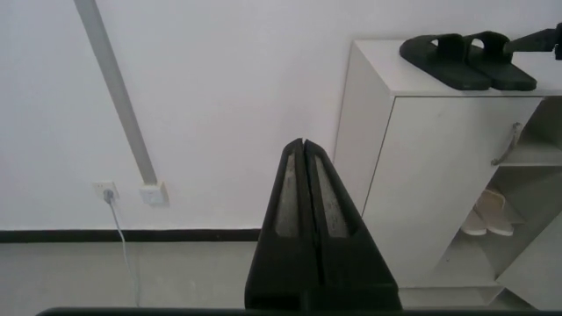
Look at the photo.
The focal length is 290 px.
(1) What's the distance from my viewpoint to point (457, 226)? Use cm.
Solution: 55.2cm
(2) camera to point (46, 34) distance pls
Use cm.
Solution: 53.6cm
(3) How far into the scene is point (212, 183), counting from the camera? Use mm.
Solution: 771mm
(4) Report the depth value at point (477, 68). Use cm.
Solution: 38.5cm
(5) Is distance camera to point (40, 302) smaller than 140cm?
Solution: yep
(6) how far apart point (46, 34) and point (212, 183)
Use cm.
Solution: 46.0cm
